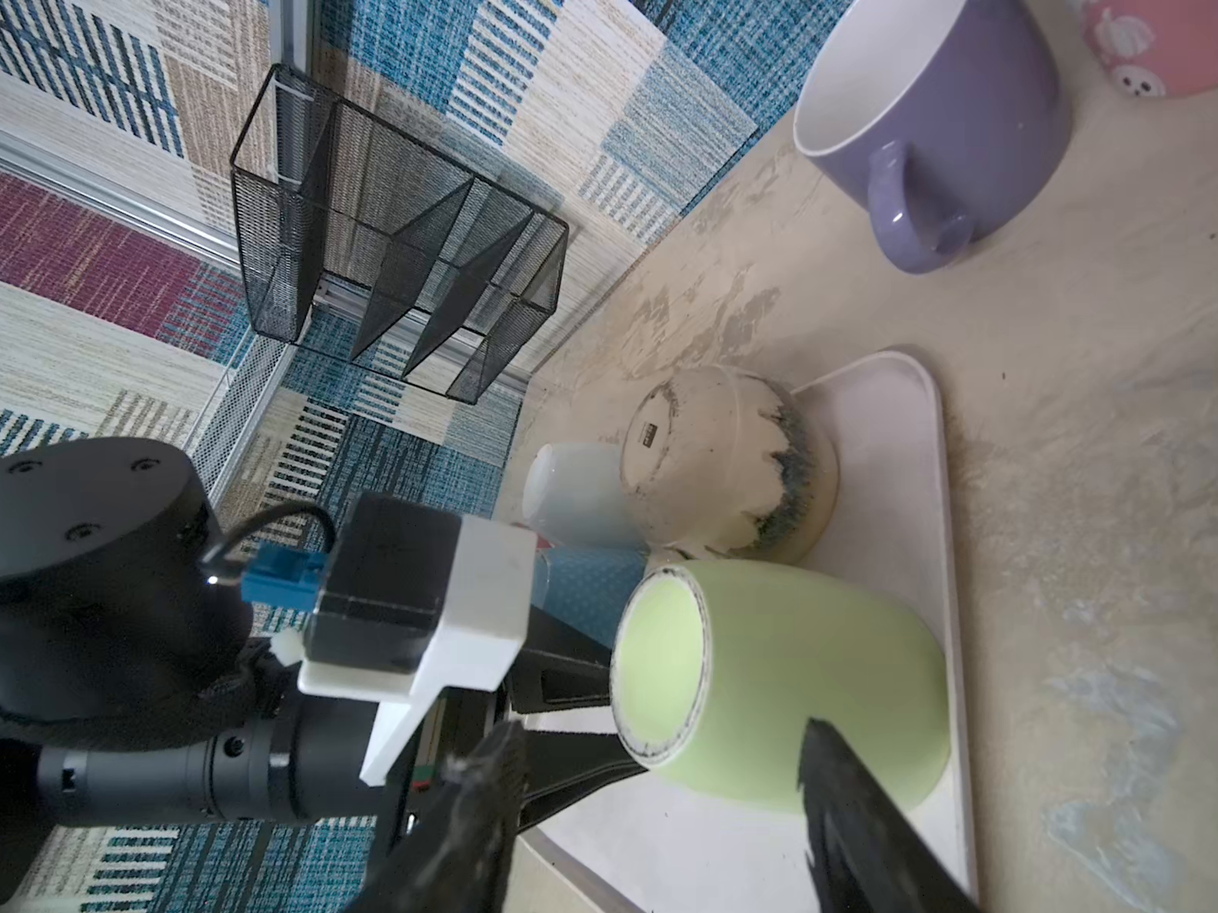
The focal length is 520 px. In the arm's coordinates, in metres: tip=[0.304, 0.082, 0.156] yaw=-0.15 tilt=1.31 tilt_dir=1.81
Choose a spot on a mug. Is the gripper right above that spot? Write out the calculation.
Mug: pixel (795, 686)
Spot straight below the gripper: (1050, 808)
Offset right in the image ~ -0.030 m
Offset up in the image ~ 0.028 m
Image right, in the arm's axes = (cos(yaw), sin(yaw)) = (cos(-0.15), sin(-0.15)) = (0.989, -0.149)
Image up, in the arm's axes = (-sin(yaw), cos(yaw)) = (0.149, 0.989)
Move = offset right * image right + offset up * image up = -0.030 * (0.989, -0.149) + 0.028 * (0.149, 0.989) = (-0.025, 0.032) m
Goal = tip + move = (0.304, 0.082) + (-0.025, 0.032) = (0.279, 0.114) m
Distance to move = sqrt((-0.025)**2 + 0.032**2) = 0.041 m
Lined up (within 0.02 m)? 0.041 >= 0.02, so no
